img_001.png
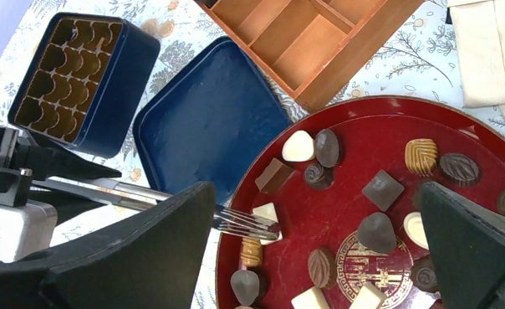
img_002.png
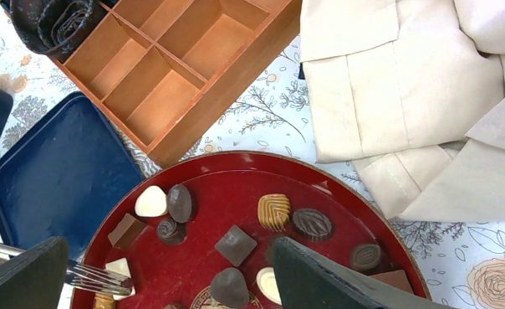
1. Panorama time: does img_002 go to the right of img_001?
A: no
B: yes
B
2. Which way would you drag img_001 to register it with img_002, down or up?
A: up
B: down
B
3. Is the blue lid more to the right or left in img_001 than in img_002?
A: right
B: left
A
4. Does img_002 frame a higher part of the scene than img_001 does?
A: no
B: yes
B
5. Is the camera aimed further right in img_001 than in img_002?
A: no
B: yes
A
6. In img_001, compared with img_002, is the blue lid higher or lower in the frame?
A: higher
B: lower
A
